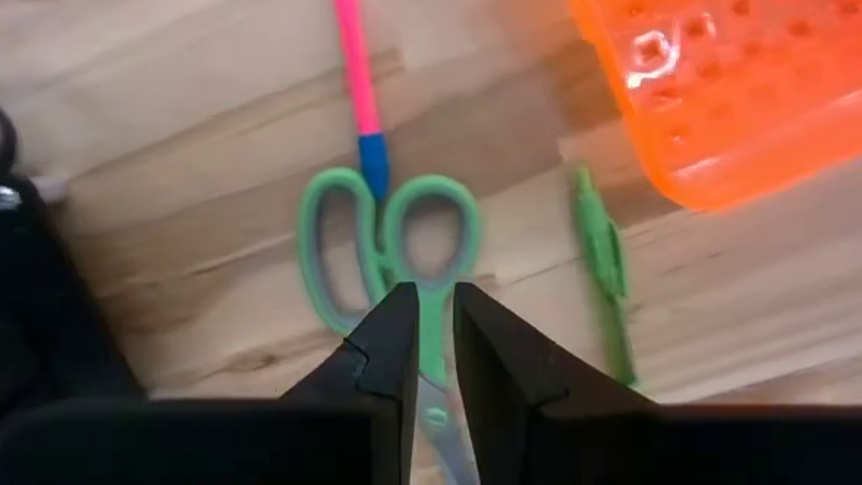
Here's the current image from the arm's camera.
How far must the end effector move forward until its tips are level with the green marker near (603, 267)? Use cm. A rough figure will do.
=> about 9 cm
Which way is the green marker near (603, 267) from the fingertips, left or right, and how far? Use cm. A rough figure will do.
=> right 8 cm
